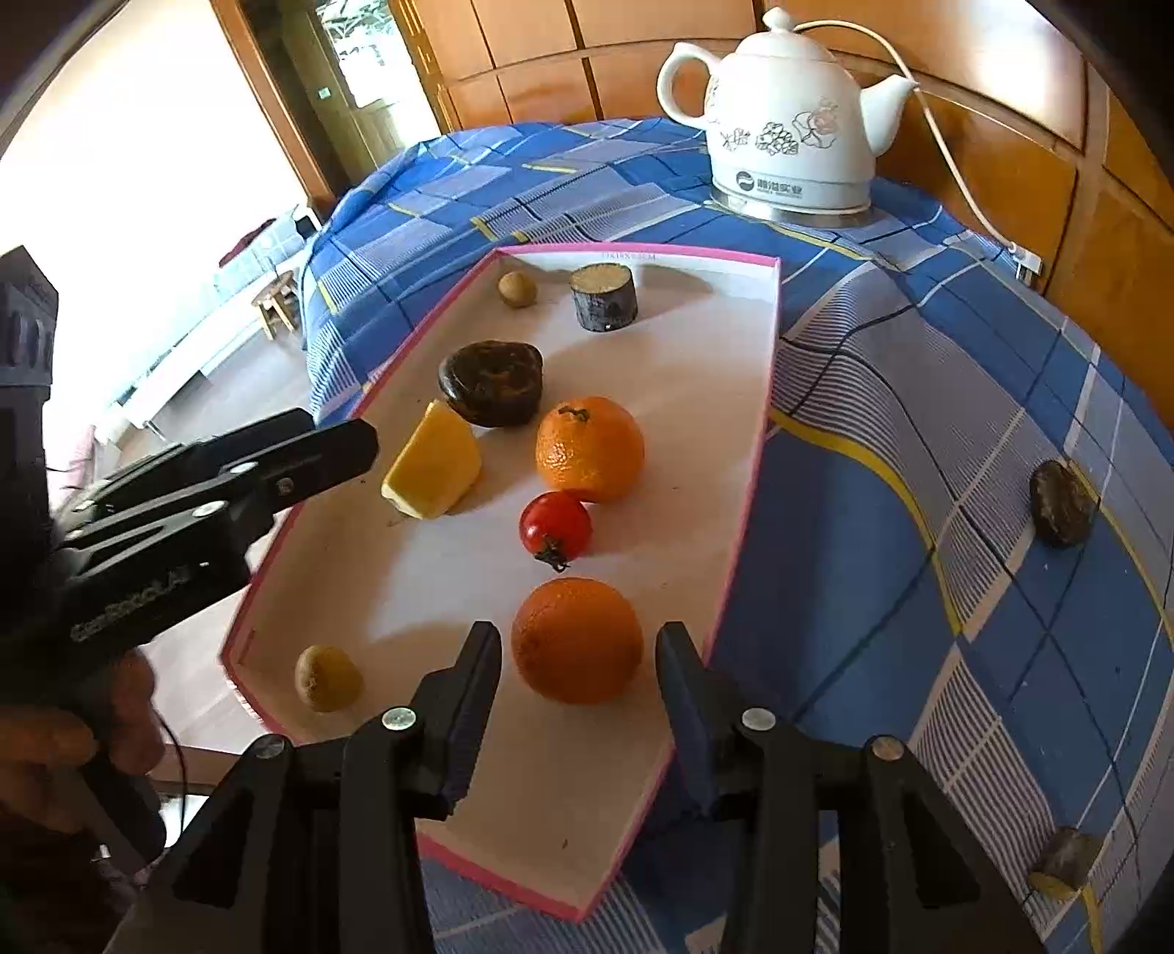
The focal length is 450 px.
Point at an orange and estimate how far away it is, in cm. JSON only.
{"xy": [577, 641], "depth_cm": 12.2}
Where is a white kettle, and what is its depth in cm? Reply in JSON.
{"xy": [789, 160], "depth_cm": 23.0}
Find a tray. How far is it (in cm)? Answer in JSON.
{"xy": [373, 581], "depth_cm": 18.5}
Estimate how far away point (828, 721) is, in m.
0.103
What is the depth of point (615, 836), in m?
0.116
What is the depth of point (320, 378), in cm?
30.5
